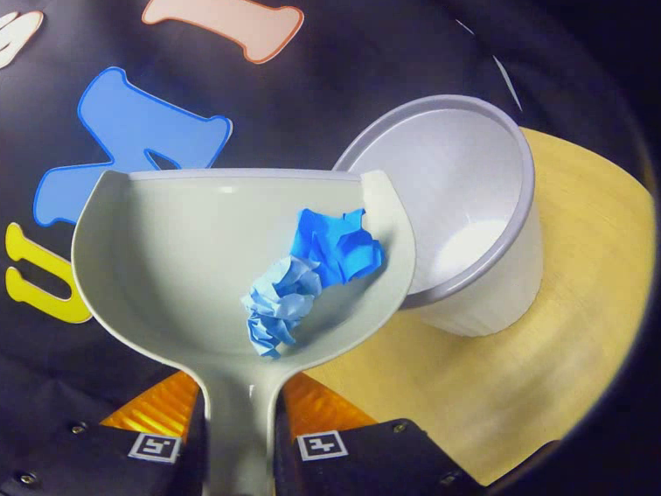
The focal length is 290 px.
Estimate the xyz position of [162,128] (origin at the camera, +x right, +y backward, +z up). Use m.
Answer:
(-0.290, -0.399, 0.256)

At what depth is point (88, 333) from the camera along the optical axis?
0.482 metres

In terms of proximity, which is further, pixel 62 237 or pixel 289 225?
pixel 62 237

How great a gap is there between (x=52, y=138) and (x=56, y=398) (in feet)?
2.991

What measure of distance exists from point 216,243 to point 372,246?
86 millimetres

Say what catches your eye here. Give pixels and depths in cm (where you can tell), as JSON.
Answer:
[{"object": "white ribbed bin", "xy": [466, 202]}, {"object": "desktop", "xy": [553, 342]}, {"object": "white dustpan", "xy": [195, 263], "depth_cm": 14.0}]

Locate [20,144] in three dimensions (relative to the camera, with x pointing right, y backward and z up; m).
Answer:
(-0.590, -0.254, 0.251)

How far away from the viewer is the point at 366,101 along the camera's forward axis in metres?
0.540

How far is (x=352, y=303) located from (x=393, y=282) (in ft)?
0.086

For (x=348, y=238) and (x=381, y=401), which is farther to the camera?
(x=381, y=401)

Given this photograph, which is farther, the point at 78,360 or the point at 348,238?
the point at 78,360

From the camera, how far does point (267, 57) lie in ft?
1.392

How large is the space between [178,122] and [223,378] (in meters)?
0.503

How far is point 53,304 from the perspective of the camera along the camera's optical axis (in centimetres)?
40.8

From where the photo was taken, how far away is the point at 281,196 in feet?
0.534

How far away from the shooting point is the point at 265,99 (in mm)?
461

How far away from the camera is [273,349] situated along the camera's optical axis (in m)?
0.125

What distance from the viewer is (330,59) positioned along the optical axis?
1.532 ft
